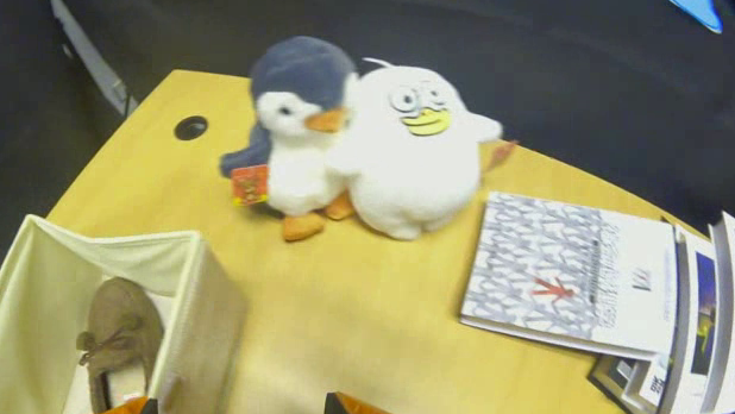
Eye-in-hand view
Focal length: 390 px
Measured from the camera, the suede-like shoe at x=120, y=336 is 31.5 cm away.
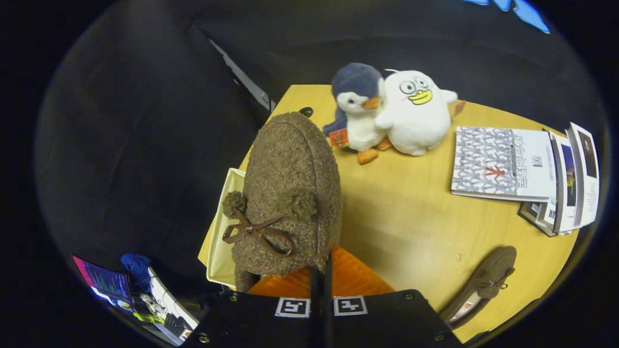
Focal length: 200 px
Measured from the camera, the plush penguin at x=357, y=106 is 30.5 cm away.
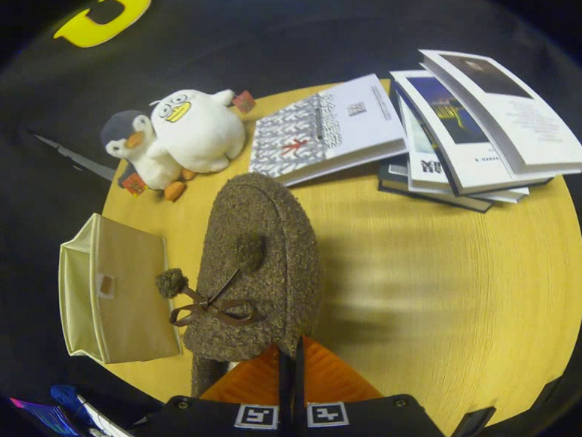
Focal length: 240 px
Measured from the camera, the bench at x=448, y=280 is 25.0 cm away.
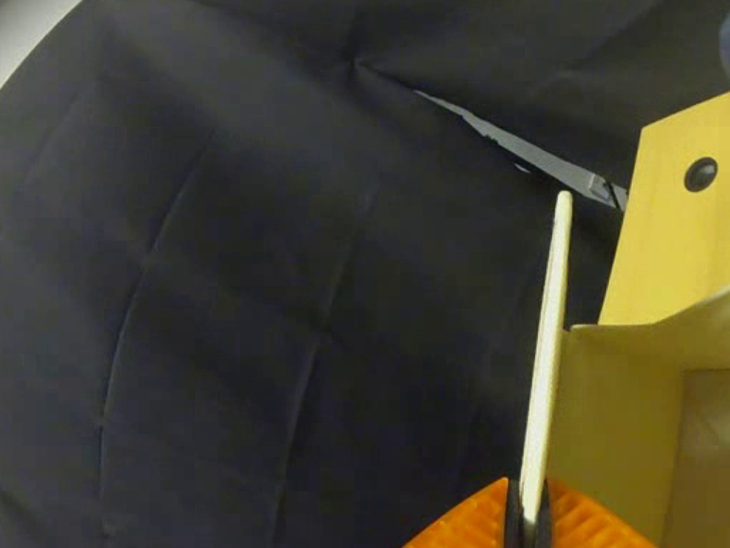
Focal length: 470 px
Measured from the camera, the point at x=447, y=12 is 66.0 cm away.
